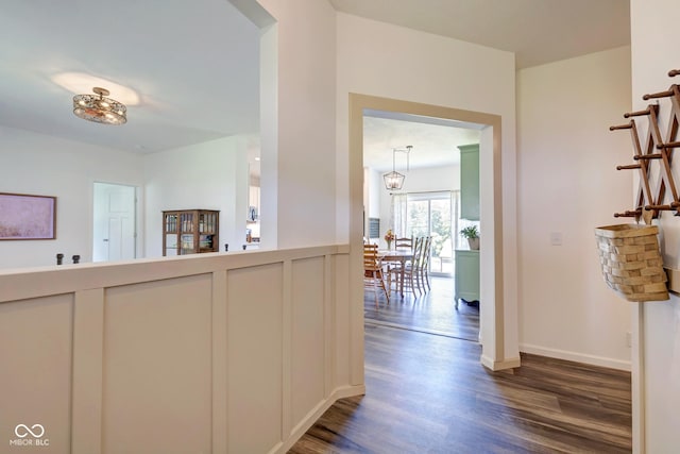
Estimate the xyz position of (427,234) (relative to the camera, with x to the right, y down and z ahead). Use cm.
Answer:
(224, 19, 743)

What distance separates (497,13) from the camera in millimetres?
2084

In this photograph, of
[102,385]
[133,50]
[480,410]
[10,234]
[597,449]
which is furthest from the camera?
[10,234]

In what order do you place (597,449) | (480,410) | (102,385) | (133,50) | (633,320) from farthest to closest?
1. (133,50)
2. (480,410)
3. (597,449)
4. (633,320)
5. (102,385)

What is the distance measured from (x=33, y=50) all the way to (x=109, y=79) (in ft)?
1.80

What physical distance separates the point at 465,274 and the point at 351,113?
3.13 m

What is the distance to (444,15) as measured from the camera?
211cm

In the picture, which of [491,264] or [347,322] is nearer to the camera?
[347,322]

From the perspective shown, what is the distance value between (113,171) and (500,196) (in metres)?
6.19

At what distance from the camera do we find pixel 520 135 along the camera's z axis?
9.21 ft

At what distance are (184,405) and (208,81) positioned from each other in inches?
115

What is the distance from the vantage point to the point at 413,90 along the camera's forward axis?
2.26m

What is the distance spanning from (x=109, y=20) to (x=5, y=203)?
12.9 feet

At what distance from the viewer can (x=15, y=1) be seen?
6.05ft

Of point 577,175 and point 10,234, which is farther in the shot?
point 10,234

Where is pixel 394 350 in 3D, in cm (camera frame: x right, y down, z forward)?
(53, 120, 283)

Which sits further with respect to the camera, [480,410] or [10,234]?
[10,234]

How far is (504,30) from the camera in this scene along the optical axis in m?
2.27

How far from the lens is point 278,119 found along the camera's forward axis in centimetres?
153

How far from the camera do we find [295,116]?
1.66 m

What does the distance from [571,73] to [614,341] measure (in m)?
2.39

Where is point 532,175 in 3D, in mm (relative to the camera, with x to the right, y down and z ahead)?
(1832, -485, 2766)

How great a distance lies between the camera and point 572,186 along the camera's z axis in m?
2.62
